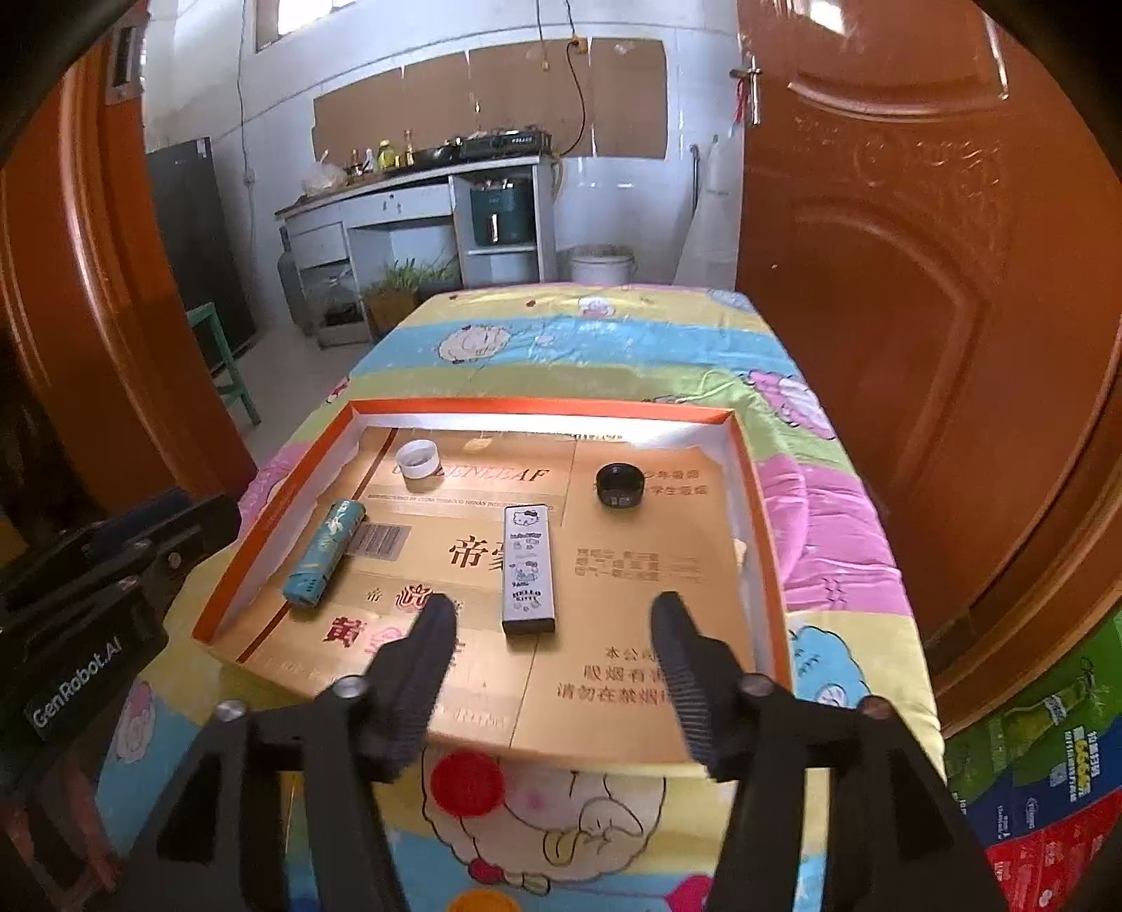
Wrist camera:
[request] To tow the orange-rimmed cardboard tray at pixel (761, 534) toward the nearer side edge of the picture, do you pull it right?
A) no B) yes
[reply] B
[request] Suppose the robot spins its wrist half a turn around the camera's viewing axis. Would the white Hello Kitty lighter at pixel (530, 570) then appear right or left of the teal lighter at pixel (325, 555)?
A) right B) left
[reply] B
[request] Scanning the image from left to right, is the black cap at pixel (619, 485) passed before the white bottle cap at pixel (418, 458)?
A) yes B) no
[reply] B
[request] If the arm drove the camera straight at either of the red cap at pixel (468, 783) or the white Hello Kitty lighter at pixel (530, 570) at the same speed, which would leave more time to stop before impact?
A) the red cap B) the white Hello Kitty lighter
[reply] B
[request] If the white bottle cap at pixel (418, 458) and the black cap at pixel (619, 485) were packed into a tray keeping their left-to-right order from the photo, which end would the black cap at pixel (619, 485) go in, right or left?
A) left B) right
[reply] B
